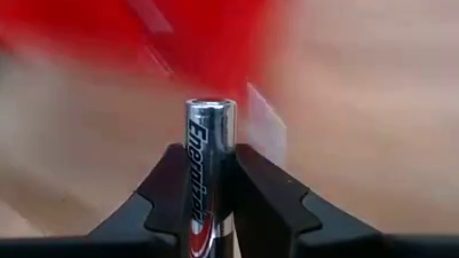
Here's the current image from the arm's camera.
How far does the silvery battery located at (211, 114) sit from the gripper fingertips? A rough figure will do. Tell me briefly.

Around 2cm to the silvery battery.

